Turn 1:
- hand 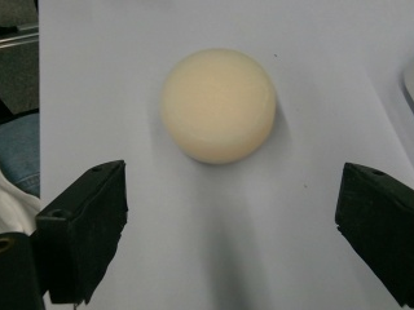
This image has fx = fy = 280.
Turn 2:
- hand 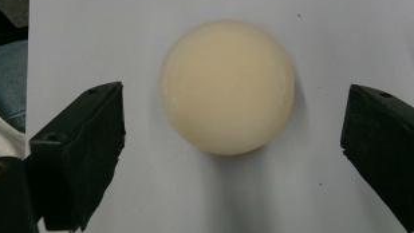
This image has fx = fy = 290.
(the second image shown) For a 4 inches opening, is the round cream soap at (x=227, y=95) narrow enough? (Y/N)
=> Y.
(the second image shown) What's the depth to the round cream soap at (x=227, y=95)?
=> Around 5.1 inches.
